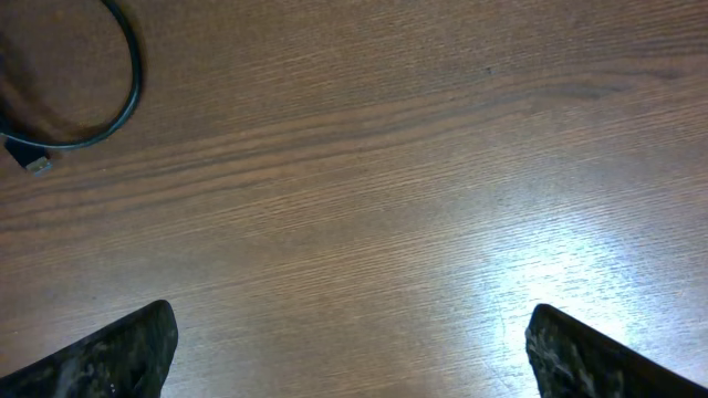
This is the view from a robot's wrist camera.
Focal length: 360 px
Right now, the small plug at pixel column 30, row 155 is 0.272 m from the gripper tips.
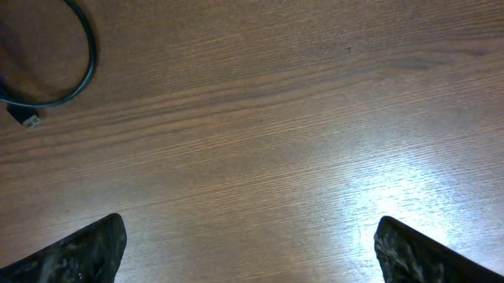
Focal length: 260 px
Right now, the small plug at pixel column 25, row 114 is 0.270 m from the gripper tips.
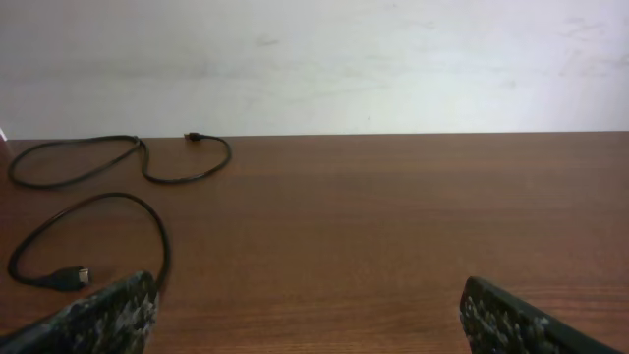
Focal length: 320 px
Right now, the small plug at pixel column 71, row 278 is 0.307 m from the gripper tips.
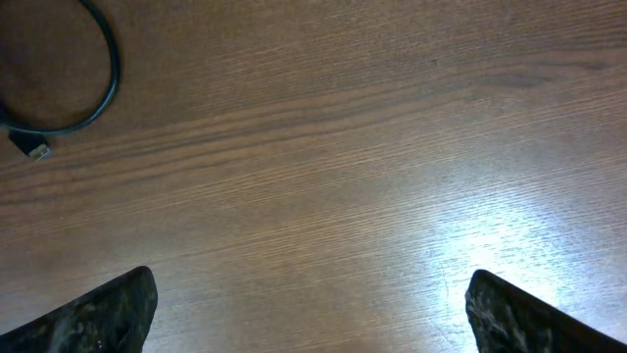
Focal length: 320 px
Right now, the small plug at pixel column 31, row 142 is 0.271 m from the gripper tips.
